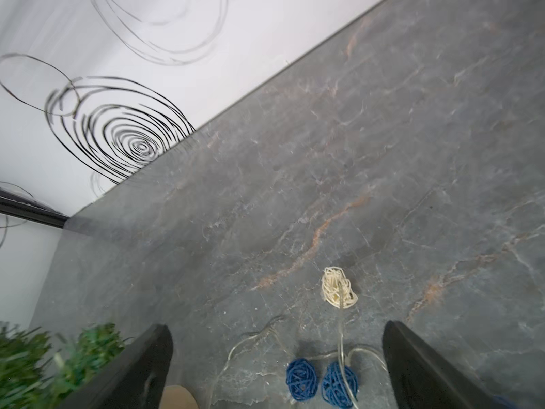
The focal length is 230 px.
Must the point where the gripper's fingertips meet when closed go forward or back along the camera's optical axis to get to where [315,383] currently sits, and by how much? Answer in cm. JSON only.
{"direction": "forward", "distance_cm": 10.1}

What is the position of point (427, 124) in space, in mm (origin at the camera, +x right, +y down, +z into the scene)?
(163, -79, 237)

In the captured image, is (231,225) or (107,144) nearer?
(231,225)

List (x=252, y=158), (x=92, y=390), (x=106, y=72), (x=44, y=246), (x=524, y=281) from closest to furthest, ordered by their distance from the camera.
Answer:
(x=92, y=390) < (x=524, y=281) < (x=252, y=158) < (x=106, y=72) < (x=44, y=246)

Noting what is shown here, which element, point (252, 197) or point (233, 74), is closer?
point (252, 197)

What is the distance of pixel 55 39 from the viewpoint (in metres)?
0.376

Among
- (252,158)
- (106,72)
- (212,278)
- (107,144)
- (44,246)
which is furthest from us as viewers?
(44,246)

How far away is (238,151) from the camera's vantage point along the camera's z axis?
0.387 meters

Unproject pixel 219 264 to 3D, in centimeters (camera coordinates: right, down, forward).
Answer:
(-7.4, 7.8, 32.0)

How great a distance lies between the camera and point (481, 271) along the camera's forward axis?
174mm

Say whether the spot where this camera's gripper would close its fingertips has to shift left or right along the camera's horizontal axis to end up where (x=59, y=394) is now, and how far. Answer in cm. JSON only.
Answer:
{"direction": "left", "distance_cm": 12.7}

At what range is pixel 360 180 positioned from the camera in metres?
0.254

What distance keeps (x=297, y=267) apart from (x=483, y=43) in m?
0.296

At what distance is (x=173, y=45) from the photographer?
0.398 metres

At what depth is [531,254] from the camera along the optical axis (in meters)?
0.163

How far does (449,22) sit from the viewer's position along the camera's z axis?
10.45 inches

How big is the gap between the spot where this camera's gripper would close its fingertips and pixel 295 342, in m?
0.157

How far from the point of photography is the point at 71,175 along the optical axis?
62.6 cm

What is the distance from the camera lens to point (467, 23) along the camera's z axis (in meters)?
0.253

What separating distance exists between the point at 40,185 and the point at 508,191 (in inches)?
37.92

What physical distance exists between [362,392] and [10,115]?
74.8cm

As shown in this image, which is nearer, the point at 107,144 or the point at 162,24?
the point at 162,24

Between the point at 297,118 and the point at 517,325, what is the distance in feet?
0.993

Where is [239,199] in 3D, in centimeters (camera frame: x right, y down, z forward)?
(-4.9, -0.6, 34.5)

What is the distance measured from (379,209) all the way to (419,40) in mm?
212

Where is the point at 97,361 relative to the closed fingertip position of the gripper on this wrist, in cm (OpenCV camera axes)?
(-11.5, 4.4, 5.4)

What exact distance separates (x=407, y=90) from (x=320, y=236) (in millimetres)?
188
